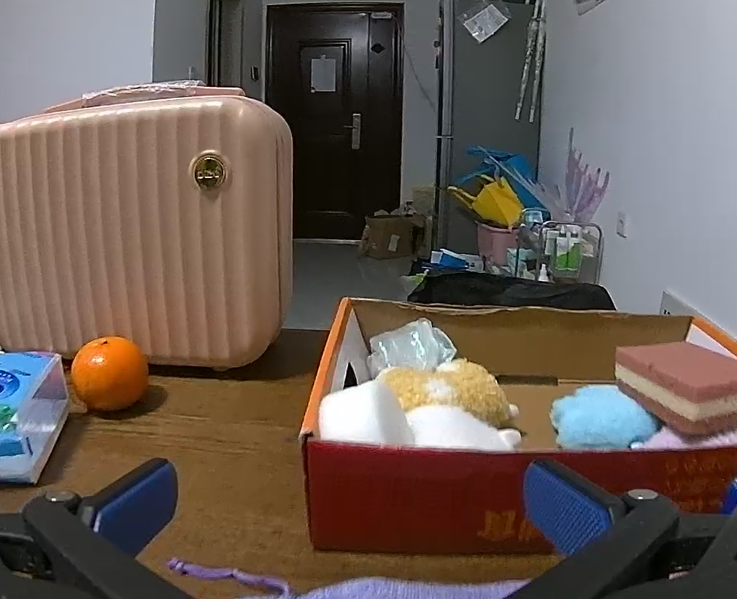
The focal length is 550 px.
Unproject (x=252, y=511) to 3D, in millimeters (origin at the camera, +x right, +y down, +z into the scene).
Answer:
(-67, 122, 294)

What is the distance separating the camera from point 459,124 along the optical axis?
112.18 inches

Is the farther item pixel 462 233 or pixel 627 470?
pixel 462 233

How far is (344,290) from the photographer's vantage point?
134.89 inches

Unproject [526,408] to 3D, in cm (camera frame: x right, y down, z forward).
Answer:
(12.8, 8.6, 42.1)

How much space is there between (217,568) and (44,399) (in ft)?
0.607

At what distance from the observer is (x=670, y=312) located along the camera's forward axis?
1379mm

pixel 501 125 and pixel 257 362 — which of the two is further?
pixel 501 125

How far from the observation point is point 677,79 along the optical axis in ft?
4.270

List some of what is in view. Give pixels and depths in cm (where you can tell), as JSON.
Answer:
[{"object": "yellow plush toy", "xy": [451, 385], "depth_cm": 33.8}, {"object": "purple knitted cloth", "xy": [378, 597], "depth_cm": 18.9}, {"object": "pink layered sponge", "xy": [688, 385], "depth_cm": 28.5}, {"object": "clear bag", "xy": [411, 345]}, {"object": "pink ribbed case", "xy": [128, 228], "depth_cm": 41.9}]

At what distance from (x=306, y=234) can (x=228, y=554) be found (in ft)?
15.426

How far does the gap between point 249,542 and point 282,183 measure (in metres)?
0.307

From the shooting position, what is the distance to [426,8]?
4.225m

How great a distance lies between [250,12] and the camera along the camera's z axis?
12.890 feet

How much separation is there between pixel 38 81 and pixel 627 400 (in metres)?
3.069

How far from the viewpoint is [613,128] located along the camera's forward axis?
5.955ft

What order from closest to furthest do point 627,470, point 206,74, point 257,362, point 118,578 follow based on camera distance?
point 118,578 → point 627,470 → point 257,362 → point 206,74

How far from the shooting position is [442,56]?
2.794m
